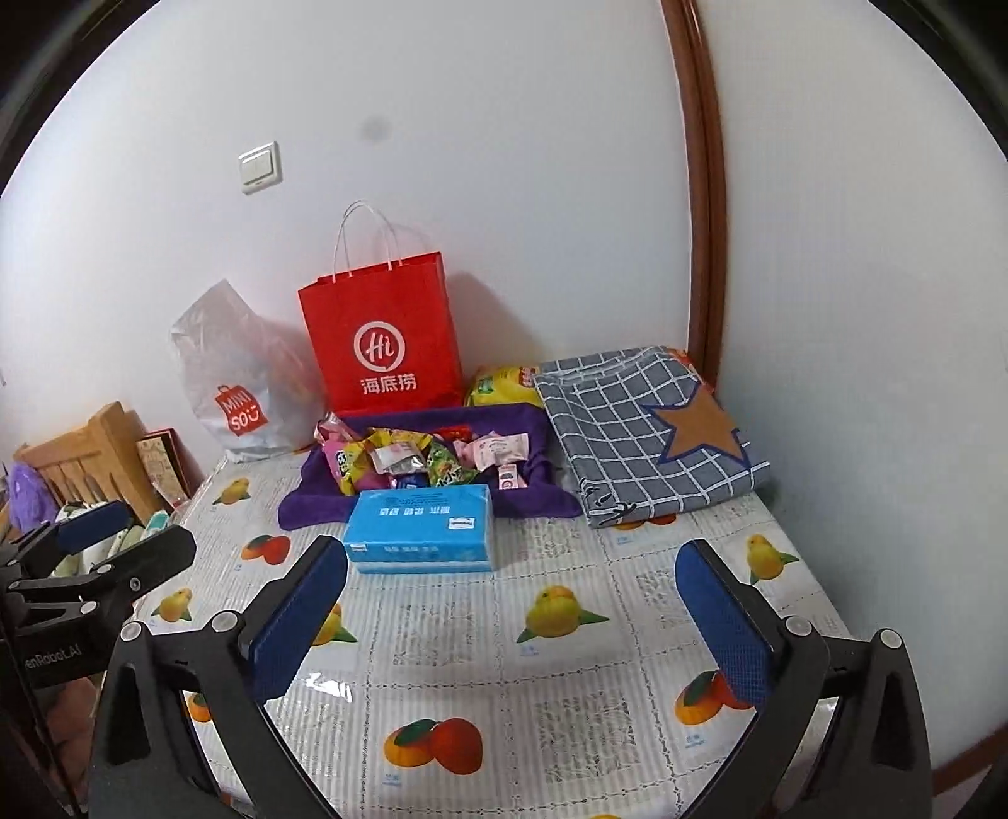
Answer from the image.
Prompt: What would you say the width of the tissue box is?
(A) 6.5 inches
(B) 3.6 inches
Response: B

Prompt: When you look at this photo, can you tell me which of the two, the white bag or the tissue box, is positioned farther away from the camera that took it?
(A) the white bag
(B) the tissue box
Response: A

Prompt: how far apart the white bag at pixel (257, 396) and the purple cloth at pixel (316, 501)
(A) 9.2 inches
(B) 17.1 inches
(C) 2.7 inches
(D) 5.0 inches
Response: A

